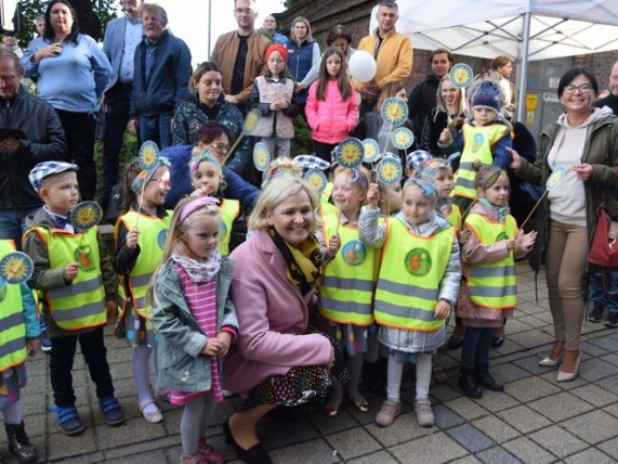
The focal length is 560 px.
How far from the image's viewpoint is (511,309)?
357cm

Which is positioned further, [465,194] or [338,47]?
[338,47]

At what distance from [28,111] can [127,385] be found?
1.95m

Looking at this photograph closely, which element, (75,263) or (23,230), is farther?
(23,230)

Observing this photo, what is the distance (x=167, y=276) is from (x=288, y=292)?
25.3 inches

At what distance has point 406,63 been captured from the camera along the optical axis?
6.09 meters

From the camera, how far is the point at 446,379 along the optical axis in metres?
3.77

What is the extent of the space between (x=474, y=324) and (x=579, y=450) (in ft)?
2.96

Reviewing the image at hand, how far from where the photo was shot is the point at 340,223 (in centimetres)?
330

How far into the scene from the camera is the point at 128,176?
11.2ft

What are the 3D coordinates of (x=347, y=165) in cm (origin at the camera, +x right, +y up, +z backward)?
(23, 39, -323)

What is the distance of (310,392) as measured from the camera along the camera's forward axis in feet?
9.30

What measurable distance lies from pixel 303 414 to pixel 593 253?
2.15 metres

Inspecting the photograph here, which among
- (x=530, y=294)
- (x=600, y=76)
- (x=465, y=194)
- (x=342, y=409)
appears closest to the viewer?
(x=342, y=409)

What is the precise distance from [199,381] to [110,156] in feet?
13.1

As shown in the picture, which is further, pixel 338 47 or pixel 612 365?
pixel 338 47

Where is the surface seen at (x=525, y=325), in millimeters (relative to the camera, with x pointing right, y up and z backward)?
(1864, -806, -4793)

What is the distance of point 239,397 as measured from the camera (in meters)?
3.50

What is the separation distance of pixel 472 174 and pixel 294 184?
68.3 inches

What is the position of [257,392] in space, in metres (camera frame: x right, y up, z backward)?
(-0.26, -0.82, -2.84)

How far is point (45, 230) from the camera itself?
291 centimetres

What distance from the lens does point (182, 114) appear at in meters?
4.49

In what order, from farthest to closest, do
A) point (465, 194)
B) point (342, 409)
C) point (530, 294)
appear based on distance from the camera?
1. point (530, 294)
2. point (465, 194)
3. point (342, 409)
